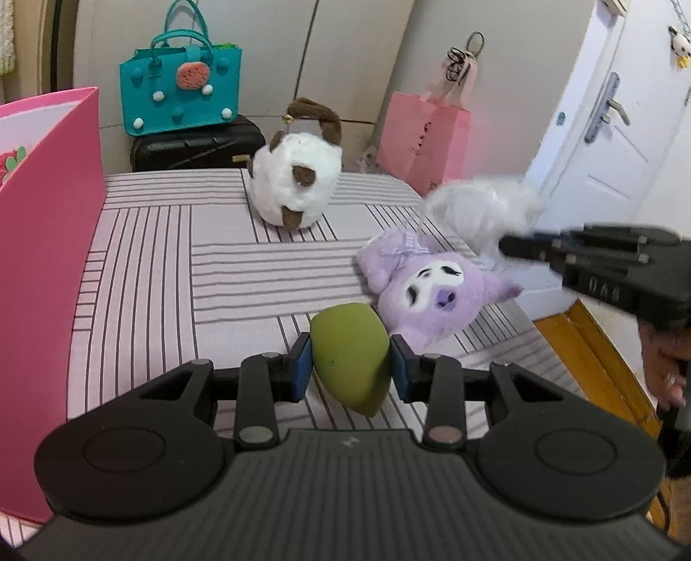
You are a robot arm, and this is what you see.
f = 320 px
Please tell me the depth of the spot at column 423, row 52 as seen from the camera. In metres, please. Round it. roughly 0.88 m
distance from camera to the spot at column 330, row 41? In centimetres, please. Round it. roughly 84 cm
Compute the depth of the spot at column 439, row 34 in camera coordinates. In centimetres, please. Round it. roughly 81 cm
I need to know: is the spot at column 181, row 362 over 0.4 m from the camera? no
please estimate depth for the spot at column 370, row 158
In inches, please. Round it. roughly 45 in
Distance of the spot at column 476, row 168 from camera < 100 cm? yes
